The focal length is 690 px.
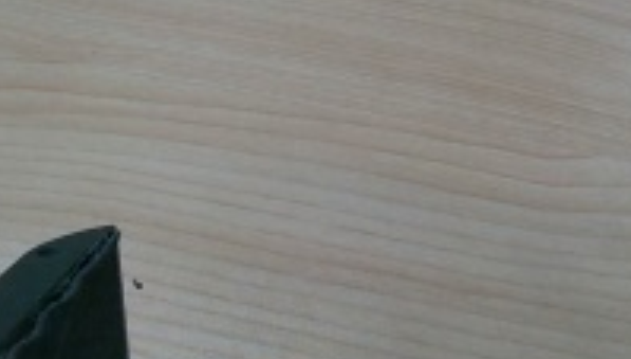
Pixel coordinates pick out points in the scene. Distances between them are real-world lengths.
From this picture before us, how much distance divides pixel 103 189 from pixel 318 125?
62mm

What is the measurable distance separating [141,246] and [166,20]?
9.5 cm

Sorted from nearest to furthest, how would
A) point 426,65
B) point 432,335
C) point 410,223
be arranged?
point 432,335, point 410,223, point 426,65

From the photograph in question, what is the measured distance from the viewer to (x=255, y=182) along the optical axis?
0.605ft

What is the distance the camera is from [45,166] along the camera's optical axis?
0.632ft

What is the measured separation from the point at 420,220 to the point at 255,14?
10.3 centimetres

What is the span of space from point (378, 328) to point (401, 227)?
3.0 cm

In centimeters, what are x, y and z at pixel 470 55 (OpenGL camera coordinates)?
(4.9, 3.8, -21.6)

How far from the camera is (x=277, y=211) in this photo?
0.582 feet

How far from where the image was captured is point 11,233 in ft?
0.581

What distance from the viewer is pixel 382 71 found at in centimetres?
21.3

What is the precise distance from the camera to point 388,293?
15.9 cm

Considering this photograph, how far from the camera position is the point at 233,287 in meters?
0.162

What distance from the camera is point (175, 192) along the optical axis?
0.603 ft

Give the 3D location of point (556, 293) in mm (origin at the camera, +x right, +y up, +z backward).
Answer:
(56, -26, -156)

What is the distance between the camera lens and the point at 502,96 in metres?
0.203

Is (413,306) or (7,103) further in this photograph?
(7,103)

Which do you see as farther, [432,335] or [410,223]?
[410,223]

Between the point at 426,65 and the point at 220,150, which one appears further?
the point at 426,65

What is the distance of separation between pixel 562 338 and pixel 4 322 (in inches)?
4.65

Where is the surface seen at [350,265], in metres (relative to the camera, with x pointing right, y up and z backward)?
(0.008, -0.021, -0.165)

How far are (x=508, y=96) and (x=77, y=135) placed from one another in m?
0.126

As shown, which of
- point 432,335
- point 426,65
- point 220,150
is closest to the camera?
point 432,335
